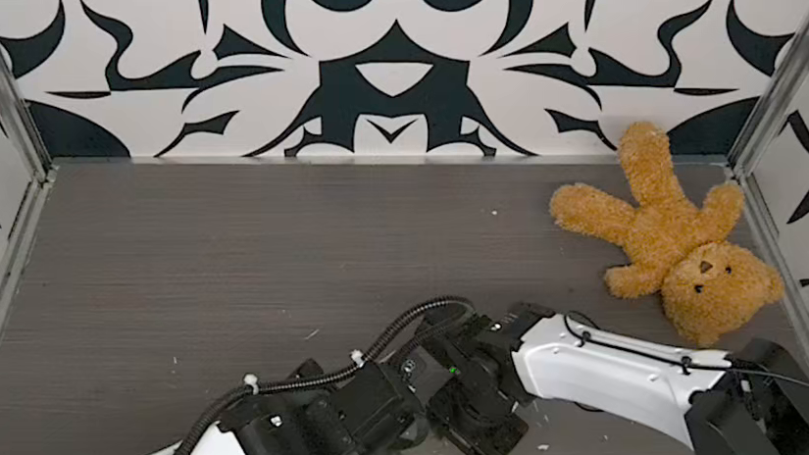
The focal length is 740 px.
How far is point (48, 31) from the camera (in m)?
1.09
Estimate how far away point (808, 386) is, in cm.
51.5
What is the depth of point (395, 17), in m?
1.09
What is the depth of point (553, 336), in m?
0.64
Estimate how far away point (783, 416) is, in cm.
54.3
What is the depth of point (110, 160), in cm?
127.1
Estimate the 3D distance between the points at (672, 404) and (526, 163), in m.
0.80
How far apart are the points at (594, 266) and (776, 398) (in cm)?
57.1
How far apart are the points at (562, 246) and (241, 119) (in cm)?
55.0
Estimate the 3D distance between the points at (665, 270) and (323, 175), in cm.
55.2
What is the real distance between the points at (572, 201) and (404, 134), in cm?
30.9
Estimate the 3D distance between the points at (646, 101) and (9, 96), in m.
1.01
